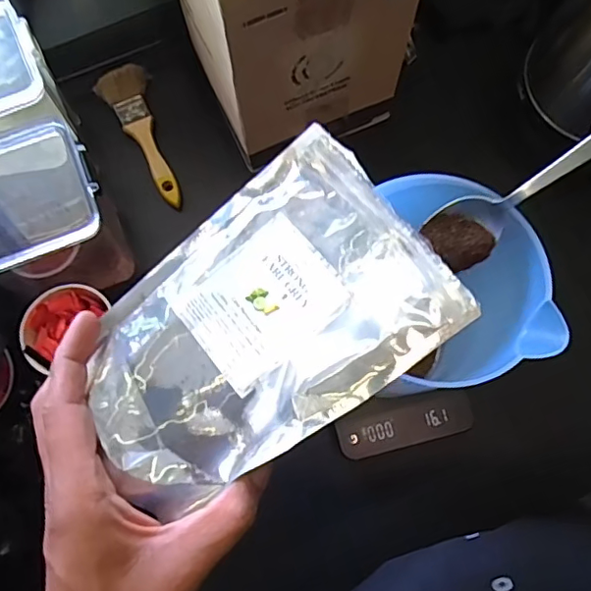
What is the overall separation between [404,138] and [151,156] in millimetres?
301

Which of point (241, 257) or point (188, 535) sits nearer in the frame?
point (188, 535)

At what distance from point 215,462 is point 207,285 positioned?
0.291 feet

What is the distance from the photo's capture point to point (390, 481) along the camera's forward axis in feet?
1.794

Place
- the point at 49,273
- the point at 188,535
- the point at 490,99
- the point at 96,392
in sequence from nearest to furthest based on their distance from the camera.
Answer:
the point at 188,535, the point at 96,392, the point at 49,273, the point at 490,99

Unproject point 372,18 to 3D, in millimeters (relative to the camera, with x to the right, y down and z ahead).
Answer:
(62, -225, 448)

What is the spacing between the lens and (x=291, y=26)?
420 millimetres

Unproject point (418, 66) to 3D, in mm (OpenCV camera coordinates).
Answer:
(147, -274, 660)

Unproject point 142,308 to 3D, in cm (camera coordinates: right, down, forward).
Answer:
(-7.7, 0.7, 28.0)

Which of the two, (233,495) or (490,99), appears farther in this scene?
(490,99)

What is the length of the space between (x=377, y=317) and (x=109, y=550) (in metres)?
0.159

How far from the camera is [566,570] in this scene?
0.327 m

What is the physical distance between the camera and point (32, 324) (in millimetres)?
456

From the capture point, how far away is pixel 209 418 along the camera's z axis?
0.287 m

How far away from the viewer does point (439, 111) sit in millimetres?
668

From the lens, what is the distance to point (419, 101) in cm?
66.6

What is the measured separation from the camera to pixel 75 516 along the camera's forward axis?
235mm

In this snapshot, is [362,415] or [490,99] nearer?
[362,415]

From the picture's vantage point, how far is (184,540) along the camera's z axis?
0.246 metres

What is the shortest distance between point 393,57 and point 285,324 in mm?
359

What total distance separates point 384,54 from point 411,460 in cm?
38.8

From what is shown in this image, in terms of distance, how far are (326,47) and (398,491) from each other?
0.416 metres

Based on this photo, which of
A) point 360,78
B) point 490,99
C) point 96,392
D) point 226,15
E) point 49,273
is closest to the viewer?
point 96,392
